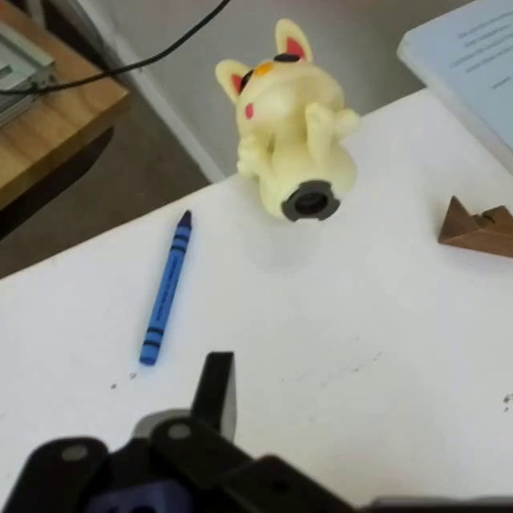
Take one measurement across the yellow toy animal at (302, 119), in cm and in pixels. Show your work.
Physical span ≈ 6.5 cm
Opposite edges: (237, 165), (342, 92)
Apparent span = √((342 − 237)² + (165 − 92)²) = 128 px
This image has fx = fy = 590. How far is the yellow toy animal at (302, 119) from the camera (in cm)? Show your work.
Depth = focal length × physical span ÷ apparent span = 590 × 6.5 ÷ 128 = 30.0 cm
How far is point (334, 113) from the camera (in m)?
0.293
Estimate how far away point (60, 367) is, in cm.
25.4
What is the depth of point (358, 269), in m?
0.313
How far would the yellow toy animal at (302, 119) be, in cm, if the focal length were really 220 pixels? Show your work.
Depth = focal length × physical span ÷ apparent span = 220 × 6.5 ÷ 128 = 11.2 cm
